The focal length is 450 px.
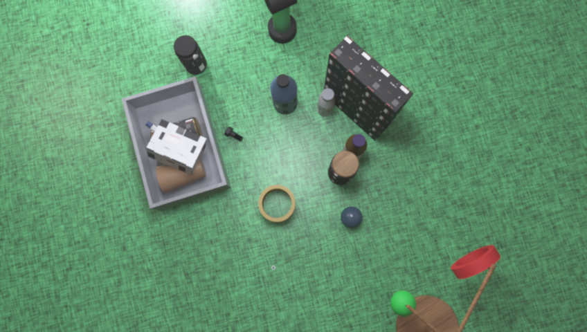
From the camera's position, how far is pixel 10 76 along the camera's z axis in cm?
126.3

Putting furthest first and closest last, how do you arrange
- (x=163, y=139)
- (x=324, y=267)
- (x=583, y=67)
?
(x=583, y=67) → (x=324, y=267) → (x=163, y=139)

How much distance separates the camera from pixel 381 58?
4.113 feet

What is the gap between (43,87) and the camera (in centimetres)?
125.6

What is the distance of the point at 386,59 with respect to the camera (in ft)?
4.111

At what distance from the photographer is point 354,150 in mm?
1081

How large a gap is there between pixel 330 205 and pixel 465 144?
15.77 inches

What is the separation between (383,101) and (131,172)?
701mm

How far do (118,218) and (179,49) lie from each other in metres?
0.475

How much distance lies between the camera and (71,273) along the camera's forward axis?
3.840ft

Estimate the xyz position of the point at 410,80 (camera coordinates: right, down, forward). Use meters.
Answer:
(0.325, -0.237, 1.242)

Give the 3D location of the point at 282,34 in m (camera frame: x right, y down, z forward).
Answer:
(-0.030, -0.361, 1.233)

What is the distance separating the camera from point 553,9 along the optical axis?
49.97 inches

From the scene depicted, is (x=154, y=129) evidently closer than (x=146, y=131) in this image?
Yes

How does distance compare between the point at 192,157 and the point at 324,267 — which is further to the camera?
the point at 324,267

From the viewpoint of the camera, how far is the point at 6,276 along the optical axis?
1172 mm

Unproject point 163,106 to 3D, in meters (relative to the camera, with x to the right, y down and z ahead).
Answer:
(-0.359, -0.166, 1.238)

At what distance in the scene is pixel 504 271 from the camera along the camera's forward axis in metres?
1.153

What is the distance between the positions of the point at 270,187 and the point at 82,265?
0.534 meters

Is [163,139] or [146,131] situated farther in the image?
[146,131]

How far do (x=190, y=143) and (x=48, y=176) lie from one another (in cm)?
44.0

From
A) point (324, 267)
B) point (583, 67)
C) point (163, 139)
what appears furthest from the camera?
point (583, 67)

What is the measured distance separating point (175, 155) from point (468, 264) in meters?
0.702
